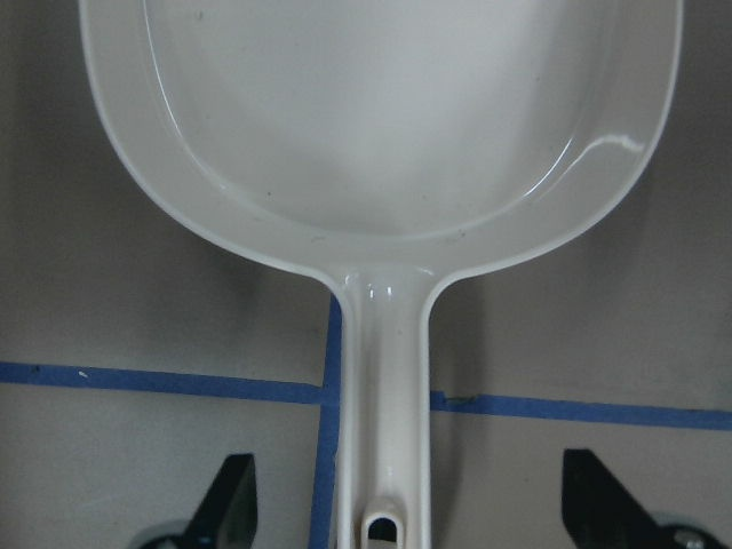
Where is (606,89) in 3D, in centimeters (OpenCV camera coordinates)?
(10.1, -7.9, 22.5)

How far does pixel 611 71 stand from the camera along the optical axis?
0.736 feet

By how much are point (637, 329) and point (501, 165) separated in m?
0.105

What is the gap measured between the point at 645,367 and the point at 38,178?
0.979 feet

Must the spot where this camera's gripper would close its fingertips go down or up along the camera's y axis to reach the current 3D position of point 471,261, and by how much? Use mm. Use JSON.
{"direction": "up", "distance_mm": 63}

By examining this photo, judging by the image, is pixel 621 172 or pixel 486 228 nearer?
pixel 621 172

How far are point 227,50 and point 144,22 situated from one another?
34mm

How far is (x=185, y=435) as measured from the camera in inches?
9.97

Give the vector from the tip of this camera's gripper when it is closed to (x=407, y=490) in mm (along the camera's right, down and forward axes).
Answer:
(1, 14, 17)

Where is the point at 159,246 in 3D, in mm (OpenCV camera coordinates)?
(-95, -14, 243)

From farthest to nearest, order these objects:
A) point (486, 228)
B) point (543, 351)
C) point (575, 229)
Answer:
point (543, 351) → point (486, 228) → point (575, 229)

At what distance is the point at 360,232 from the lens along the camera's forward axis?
0.242 meters

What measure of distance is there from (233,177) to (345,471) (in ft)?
0.446

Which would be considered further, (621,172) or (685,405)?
(685,405)

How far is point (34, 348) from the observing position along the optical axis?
0.246 m

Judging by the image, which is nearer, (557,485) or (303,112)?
(303,112)

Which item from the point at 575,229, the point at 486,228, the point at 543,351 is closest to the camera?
the point at 575,229

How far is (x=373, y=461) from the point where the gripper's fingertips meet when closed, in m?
0.021

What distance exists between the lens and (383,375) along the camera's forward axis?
0.599 feet

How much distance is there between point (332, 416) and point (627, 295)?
153 millimetres

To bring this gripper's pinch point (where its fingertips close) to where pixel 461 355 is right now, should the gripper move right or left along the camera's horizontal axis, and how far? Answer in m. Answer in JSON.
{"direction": "right", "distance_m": 0.033}

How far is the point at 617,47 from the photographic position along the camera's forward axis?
0.223 m

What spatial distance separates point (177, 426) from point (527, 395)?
169 millimetres

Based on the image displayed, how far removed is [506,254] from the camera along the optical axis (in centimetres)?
18.7

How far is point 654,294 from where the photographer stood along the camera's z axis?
0.256 metres

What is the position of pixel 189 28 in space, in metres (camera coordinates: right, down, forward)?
(-0.077, -0.108, 0.230)

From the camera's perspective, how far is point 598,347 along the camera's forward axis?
25.8cm
